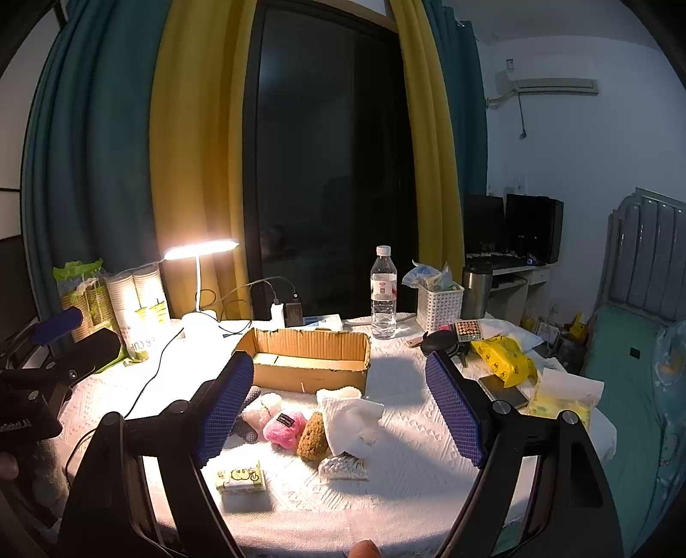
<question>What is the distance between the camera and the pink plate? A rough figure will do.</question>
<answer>I don't see the pink plate anywhere in the frame.</answer>
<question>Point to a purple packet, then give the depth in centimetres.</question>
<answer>I don't see a purple packet.</answer>
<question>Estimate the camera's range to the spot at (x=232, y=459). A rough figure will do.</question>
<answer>The spot at (x=232, y=459) sits about 30 cm away.</answer>
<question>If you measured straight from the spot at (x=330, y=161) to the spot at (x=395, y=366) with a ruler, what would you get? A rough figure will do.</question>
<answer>Straight line: 88 cm.</answer>
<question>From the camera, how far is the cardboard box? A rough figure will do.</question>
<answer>About 56 cm from the camera.</answer>
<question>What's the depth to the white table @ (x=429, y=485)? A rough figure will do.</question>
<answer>It's about 25 cm away.</answer>
